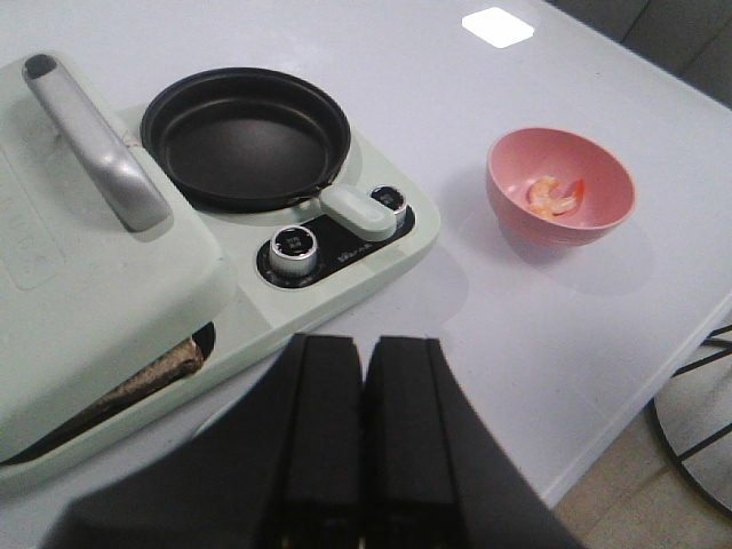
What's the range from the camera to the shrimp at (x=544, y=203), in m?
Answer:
0.548 m
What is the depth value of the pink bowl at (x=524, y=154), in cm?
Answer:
55.8 cm
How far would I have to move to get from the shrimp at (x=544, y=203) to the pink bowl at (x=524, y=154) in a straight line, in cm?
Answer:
5.2 cm
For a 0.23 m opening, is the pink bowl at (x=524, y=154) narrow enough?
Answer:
yep
